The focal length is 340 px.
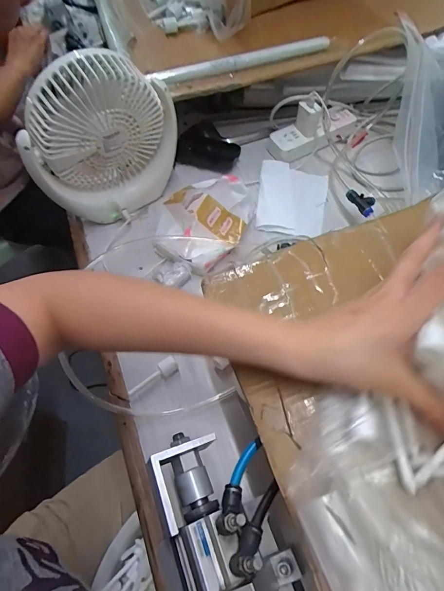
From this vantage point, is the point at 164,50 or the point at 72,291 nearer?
the point at 72,291

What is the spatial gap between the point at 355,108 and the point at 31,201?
760 mm

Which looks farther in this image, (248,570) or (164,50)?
(164,50)

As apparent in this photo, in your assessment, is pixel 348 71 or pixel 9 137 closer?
pixel 348 71

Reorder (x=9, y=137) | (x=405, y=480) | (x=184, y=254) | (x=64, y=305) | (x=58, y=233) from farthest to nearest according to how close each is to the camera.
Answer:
(x=58, y=233)
(x=9, y=137)
(x=184, y=254)
(x=64, y=305)
(x=405, y=480)

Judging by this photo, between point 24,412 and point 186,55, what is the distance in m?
0.763

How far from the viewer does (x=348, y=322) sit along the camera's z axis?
0.832ft

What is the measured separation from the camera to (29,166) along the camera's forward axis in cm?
42.6

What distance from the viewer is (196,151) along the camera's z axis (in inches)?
23.93

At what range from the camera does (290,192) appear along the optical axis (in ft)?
1.839

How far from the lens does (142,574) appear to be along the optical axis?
46.0 centimetres

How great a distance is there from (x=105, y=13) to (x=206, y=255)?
57.8 centimetres

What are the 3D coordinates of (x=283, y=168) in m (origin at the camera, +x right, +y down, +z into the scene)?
(0.103, -0.215, 0.583)

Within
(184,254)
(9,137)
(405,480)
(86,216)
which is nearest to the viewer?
(405,480)

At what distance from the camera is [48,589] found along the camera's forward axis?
21.5 centimetres

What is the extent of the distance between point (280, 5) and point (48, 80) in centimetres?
46.6

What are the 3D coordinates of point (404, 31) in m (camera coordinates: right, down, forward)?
(0.263, -0.381, 0.496)

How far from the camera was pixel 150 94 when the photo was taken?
436mm

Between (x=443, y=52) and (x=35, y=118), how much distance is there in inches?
24.69

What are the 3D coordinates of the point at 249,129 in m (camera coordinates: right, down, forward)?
(0.050, -0.310, 0.640)

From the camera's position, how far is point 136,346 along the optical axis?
277 millimetres

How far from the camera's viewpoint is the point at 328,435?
0.776ft

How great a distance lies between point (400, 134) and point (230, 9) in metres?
0.344
